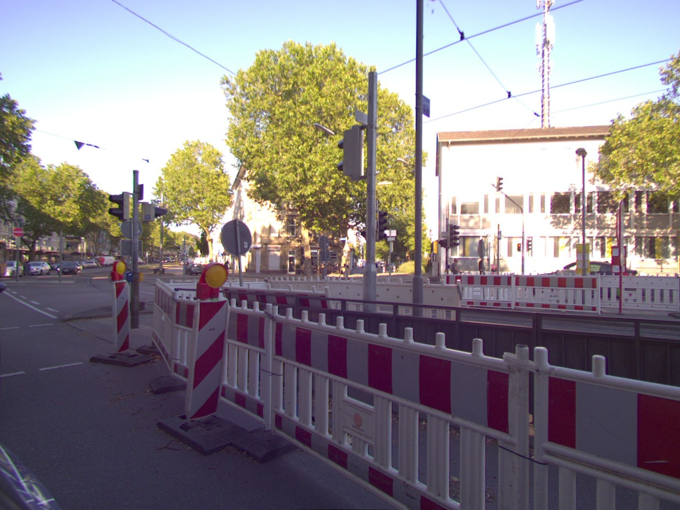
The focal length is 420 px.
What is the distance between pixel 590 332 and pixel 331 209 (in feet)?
124

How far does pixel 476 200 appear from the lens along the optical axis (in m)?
37.4

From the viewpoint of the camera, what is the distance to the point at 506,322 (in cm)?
1071

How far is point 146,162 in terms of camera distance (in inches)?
689

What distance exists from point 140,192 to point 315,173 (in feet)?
88.6

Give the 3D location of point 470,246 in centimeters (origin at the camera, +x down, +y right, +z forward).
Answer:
(-74, 1178, 3799)

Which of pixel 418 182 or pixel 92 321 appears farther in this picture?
pixel 92 321

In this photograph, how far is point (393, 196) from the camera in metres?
44.4

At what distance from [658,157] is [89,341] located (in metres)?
29.8

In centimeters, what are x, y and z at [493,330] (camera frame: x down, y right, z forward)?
(163, 343, 940)

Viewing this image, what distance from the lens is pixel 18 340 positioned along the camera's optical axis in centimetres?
813

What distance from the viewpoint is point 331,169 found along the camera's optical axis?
33586 mm

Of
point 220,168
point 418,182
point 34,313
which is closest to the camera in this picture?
point 418,182

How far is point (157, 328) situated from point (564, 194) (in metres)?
35.9

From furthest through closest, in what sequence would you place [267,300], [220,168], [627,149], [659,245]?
[220,168]
[659,245]
[627,149]
[267,300]

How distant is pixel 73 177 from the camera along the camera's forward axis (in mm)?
71577

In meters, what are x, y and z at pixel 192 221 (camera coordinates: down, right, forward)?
(-4.50, -20.51, 59.27)

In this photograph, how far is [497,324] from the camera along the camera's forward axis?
33.9ft

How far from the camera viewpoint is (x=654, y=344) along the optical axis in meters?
7.71

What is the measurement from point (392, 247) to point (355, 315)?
98.5 ft

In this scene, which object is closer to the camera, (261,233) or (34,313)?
(34,313)

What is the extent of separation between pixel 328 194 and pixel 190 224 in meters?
37.6

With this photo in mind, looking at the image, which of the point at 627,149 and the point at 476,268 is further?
the point at 476,268
